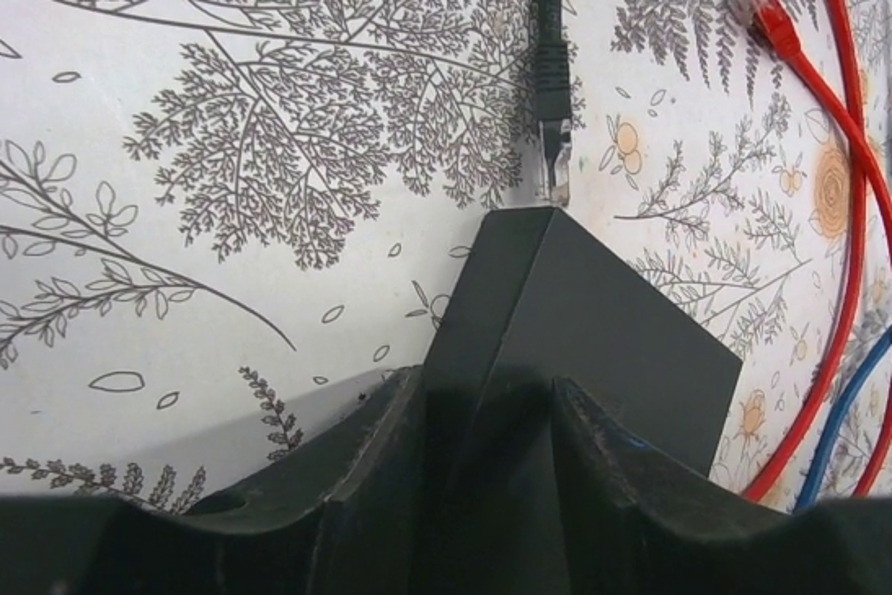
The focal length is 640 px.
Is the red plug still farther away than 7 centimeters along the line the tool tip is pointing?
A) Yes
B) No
A) Yes
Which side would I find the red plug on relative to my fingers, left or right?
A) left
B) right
B) right
